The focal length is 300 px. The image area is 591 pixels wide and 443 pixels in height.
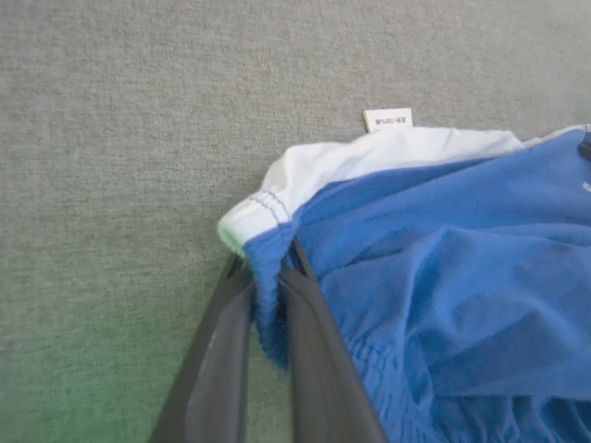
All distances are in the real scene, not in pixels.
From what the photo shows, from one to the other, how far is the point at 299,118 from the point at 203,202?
0.167ft

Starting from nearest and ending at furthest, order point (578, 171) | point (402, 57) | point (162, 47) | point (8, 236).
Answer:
point (8, 236) → point (162, 47) → point (402, 57) → point (578, 171)

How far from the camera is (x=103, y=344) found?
0.264 feet

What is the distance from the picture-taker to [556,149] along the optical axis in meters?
0.181

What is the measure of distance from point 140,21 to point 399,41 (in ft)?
0.393

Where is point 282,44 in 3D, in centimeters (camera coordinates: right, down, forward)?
(-0.5, -7.3, 12.0)

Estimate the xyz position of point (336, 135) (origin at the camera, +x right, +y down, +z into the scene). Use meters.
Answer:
(0.016, -0.035, 0.124)

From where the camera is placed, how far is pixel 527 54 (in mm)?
203

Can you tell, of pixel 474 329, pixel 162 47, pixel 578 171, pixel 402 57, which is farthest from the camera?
pixel 578 171

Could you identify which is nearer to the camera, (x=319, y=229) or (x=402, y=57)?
(x=319, y=229)

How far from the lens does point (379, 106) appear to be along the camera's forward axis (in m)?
0.136

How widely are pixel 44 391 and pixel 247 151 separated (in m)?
0.095

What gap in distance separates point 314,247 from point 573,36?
11.73 inches

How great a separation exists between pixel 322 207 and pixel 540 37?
0.752 feet

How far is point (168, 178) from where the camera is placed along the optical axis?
9.3cm

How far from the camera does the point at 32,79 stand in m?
0.079

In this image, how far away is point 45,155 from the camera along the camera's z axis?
0.078m

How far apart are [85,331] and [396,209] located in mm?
115

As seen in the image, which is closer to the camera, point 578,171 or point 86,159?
point 86,159

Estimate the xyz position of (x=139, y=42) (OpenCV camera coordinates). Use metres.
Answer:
(-0.054, -0.063, 0.095)

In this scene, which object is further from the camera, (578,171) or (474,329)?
(578,171)

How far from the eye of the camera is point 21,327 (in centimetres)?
7.2

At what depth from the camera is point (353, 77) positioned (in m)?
0.133
